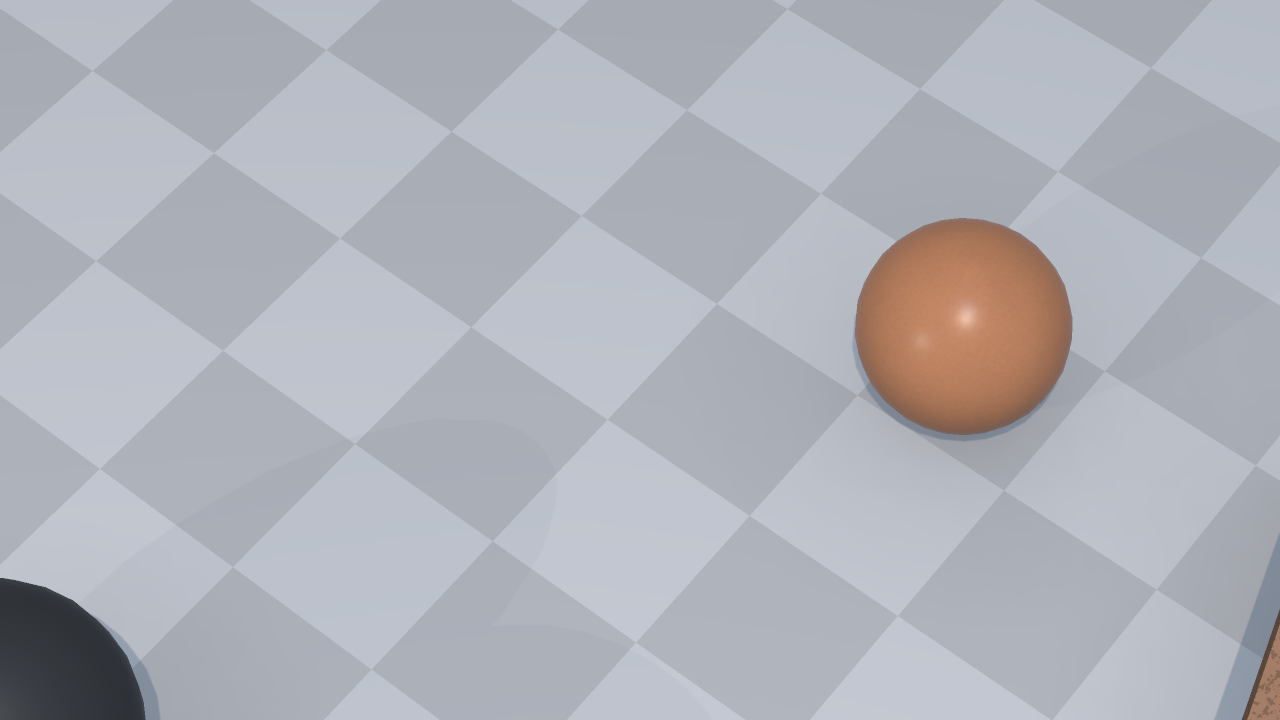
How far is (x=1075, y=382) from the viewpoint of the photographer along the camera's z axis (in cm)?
61.6

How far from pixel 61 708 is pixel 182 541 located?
8.0 cm

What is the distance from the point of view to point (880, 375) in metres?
0.589

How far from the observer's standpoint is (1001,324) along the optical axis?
0.577 meters

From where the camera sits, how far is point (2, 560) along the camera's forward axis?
0.593 metres

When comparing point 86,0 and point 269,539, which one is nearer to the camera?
point 269,539

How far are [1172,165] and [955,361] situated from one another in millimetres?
96

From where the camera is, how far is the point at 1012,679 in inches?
22.78

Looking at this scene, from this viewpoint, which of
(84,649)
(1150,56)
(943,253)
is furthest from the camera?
(1150,56)

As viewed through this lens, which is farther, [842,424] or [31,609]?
[842,424]

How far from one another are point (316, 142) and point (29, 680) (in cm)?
17.0

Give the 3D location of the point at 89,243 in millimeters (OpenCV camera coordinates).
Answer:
(-116, -24, 635)

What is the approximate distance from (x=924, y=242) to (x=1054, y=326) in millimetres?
30

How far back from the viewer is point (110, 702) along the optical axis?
20.82 inches

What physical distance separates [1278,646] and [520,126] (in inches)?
8.83

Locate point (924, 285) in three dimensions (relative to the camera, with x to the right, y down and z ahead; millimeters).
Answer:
(55, -14, 580)

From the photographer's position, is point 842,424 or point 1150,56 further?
point 1150,56

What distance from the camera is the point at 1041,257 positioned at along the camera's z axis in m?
0.589

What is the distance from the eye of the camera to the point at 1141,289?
2.061 feet

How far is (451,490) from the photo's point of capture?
1.975ft

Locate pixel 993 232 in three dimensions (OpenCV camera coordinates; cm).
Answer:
(6.9, -2.5, 58.7)

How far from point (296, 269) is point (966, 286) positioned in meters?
0.145

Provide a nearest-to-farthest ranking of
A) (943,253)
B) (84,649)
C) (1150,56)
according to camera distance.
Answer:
(84,649), (943,253), (1150,56)
